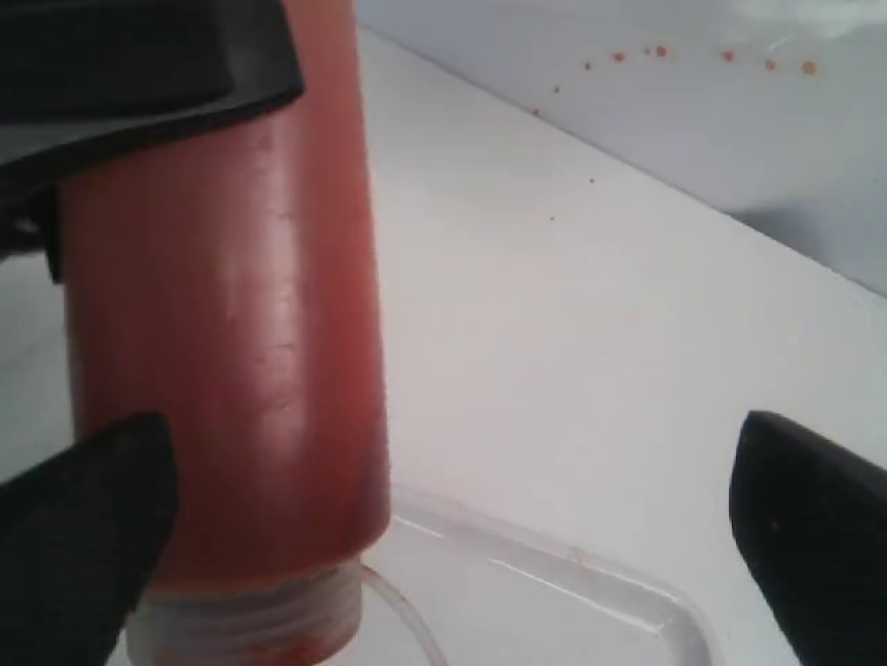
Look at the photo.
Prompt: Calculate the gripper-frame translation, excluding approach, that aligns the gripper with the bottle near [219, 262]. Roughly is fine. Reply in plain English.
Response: Lining the jaws up with the bottle near [219, 262] requires a translation of 0.04 m left and 0.04 m up.

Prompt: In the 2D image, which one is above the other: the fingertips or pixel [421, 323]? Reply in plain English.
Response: Pixel [421, 323] appears above the fingertips in the 2D image.

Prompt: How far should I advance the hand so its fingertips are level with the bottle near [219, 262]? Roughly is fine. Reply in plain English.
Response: In the pointing direction, the distance still to close between the jaws and the bottle near [219, 262] is 0.01 m.

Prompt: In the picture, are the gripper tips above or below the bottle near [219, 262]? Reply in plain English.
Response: The gripper tips appear below the bottle near [219, 262] in the picture.

